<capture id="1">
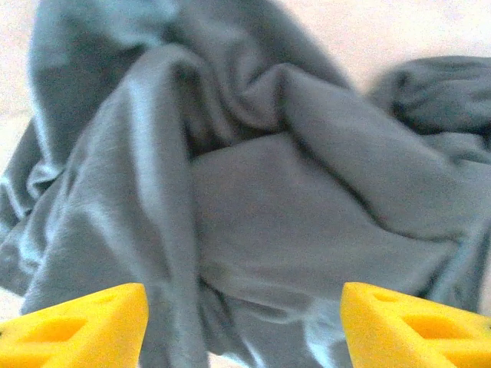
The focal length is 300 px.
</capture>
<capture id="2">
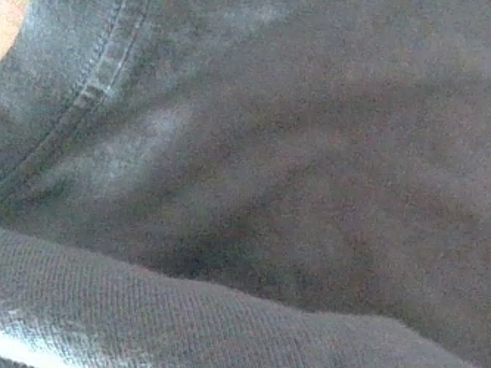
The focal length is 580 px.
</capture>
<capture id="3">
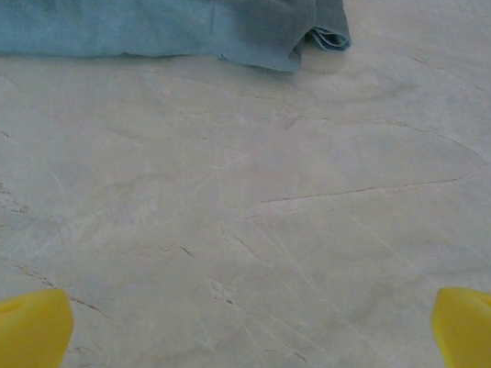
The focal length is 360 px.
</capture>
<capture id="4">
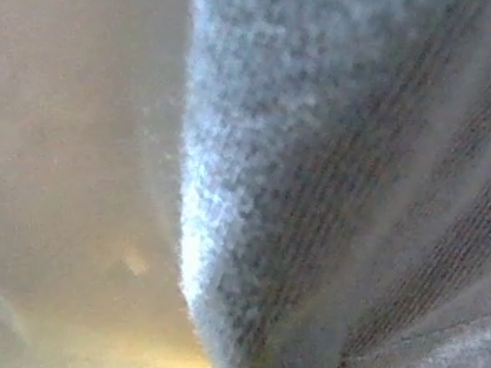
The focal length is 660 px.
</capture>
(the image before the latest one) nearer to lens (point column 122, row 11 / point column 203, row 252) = point column 203, row 252
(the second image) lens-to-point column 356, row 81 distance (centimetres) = 20.4
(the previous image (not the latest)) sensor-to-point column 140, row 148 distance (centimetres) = 18.2
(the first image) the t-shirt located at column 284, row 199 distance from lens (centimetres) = 14.9
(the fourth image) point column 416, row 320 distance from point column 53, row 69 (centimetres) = 7.4
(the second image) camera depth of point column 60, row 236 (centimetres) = 20.2
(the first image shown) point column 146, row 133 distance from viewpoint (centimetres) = 13.2
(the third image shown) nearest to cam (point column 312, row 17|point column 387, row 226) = point column 387, row 226
